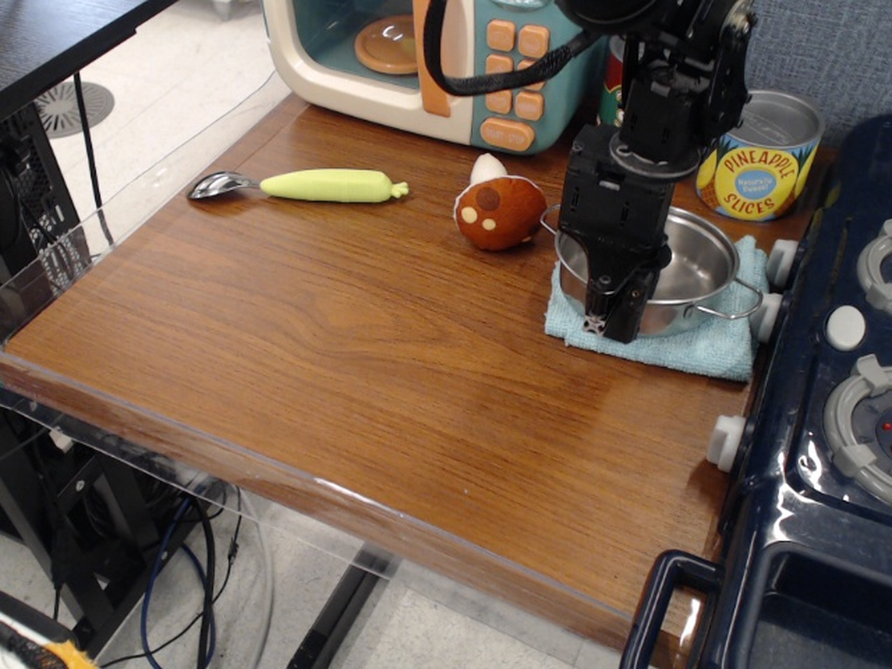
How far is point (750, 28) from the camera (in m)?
0.332
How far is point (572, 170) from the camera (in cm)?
38.7
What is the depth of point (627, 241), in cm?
39.4
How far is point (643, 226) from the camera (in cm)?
38.6
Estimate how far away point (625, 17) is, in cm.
27.5
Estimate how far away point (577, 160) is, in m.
0.382
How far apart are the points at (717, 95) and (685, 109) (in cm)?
1.3
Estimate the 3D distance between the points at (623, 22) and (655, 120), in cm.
8.8
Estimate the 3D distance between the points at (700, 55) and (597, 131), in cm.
7.1
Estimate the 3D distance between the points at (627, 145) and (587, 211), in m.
0.037
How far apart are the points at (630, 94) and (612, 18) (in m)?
0.088
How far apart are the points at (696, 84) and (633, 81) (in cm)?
2.6
